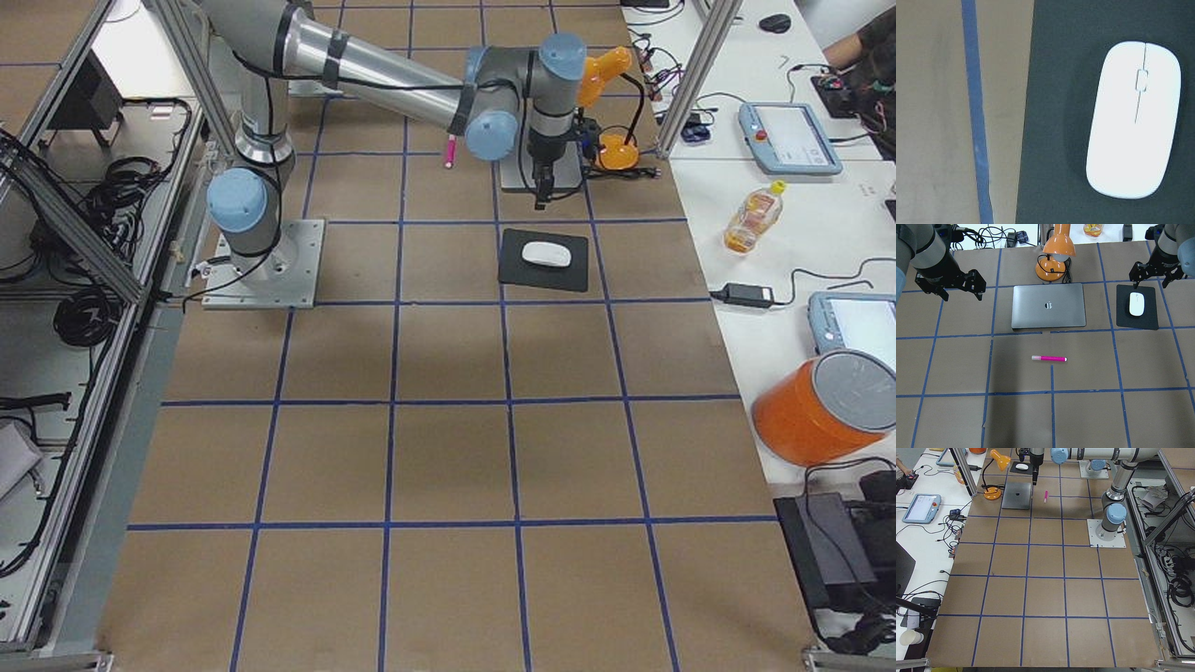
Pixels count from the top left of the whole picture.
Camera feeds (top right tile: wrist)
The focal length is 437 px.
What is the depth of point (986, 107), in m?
0.32
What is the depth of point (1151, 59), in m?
0.30
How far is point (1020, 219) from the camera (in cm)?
33.4
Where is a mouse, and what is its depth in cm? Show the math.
Position in the image: (1136, 133)
Endpoints: (1121, 197), (1148, 43)
Size in pixels = √((1148 − 1121)² + (197 − 43)²) = 156 px
Actual size ≈ 11.1 cm
Distance from the camera = focal length × actual size / size in pixels = 437 × 11.1 / 156 = 31.1 cm
